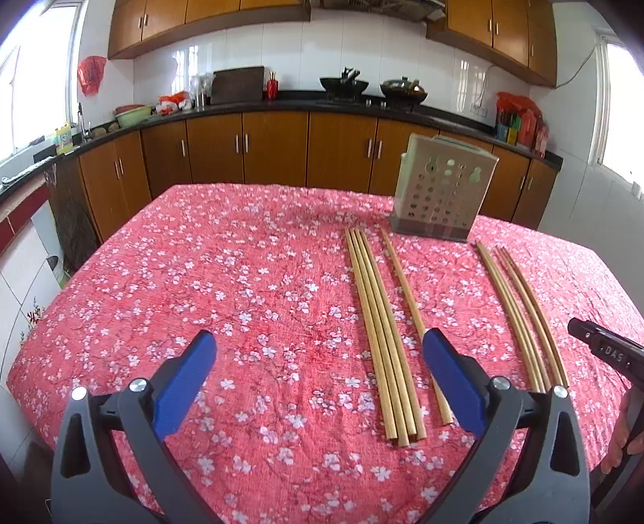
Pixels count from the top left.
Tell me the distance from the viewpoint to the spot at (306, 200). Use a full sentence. Along the camera's viewing axis, the spot at (306, 200) is 40.9 centimetres out.
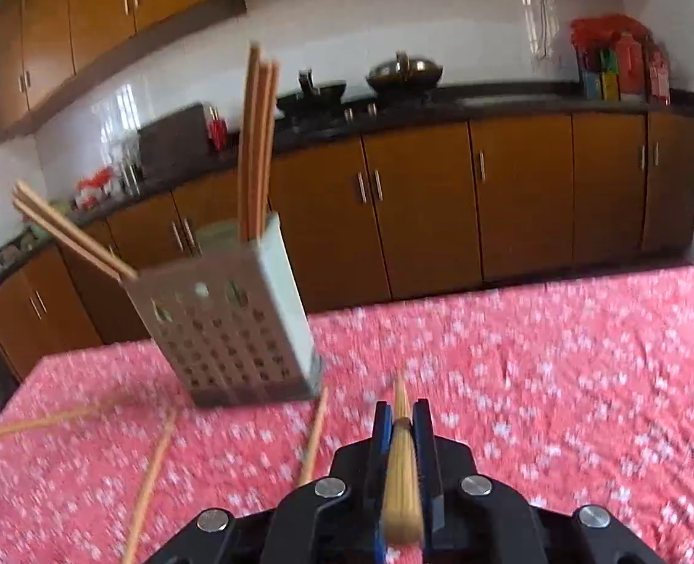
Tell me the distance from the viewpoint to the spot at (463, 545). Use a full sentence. Along the camera's viewing axis, the spot at (463, 545) is 5.7 centimetres out.
